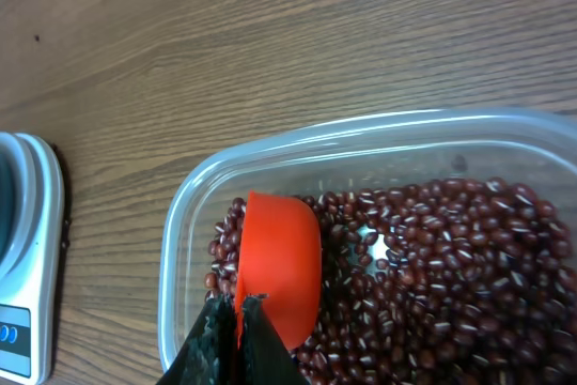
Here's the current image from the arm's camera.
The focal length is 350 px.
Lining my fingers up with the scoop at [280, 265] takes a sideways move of 13 millimeters right.
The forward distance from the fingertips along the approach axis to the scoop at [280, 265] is 27 millimeters.
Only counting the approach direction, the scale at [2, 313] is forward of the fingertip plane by 157 millimeters.
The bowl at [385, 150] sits 74 millimeters from the gripper's fingertips.
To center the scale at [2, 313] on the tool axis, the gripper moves 213 millimeters left and 153 millimeters down.
